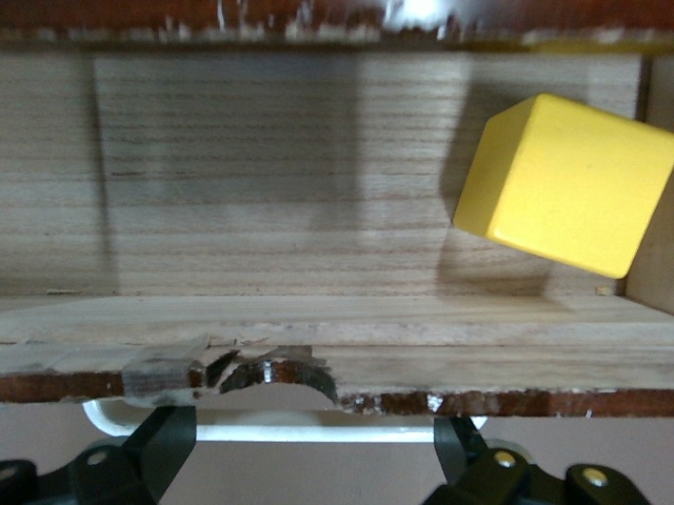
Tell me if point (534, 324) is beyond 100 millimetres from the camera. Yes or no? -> yes
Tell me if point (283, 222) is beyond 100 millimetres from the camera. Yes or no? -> yes
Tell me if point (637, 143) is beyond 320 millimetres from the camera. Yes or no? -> no
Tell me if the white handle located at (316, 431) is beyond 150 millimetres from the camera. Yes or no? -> yes
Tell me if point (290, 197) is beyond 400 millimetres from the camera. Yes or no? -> no
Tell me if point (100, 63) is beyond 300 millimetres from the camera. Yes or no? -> no
